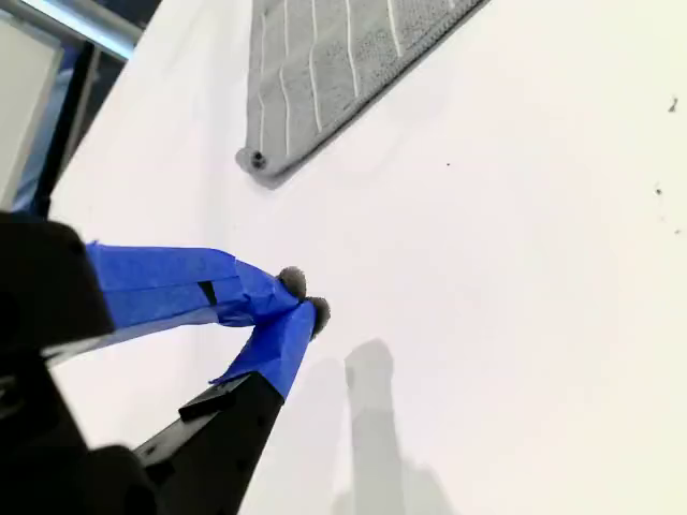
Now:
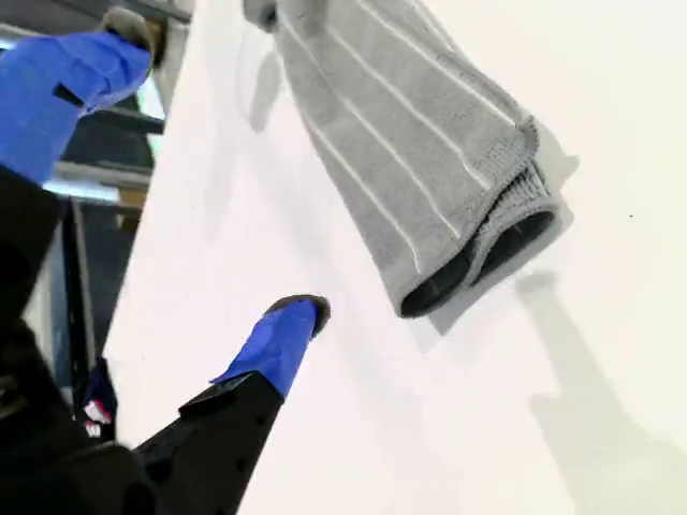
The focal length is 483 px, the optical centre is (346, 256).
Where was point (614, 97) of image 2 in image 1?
[498, 27]
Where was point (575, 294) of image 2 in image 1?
[377, 232]
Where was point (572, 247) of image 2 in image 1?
[396, 182]
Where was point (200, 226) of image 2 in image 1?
[151, 84]
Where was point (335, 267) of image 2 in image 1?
[224, 153]
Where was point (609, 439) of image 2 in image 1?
[336, 385]
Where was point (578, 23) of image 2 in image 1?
out of view
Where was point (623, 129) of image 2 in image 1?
[489, 65]
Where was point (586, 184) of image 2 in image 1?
[435, 118]
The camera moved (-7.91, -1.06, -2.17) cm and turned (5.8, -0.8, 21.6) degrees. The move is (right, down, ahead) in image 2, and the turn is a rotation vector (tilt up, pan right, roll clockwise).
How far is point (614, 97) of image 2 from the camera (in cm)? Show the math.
In image 1: (498, 27)
Lens distortion: small
Without the rotation = (498, 27) rotated by (-5.8, 0.8, -21.6) degrees = (416, 44)
Shift in x = 416 - 614 = -198 px
Pixels from centre = 416 - 346 = 70 px
Depth = (focal length · move right - pixels from centre · move ahead) / shift = (483 · (-7.91) - 70 · (-2.17)) / (-198) = (-3820.53 - (-151.9)) / (-198) = -3668.63 / (-198) = 18.5 cm
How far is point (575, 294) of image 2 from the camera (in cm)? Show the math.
In image 1: (377, 232)
Lens distortion: small
Without the rotation = (377, 232) rotated by (-5.8, 0.8, -21.6) degrees = (382, 269)
Shift in x = 382 - 575 = -193 px
Pixels from centre = 382 - 346 = 36 px
Depth = (focal length · move right - pixels from centre · move ahead) / shift = (483 · (-7.91) - 36 · (-2.17)) / (-193) = (-3820.53 - (-78.12)) / (-193) = -3742.41 / (-193) = 19.4 cm
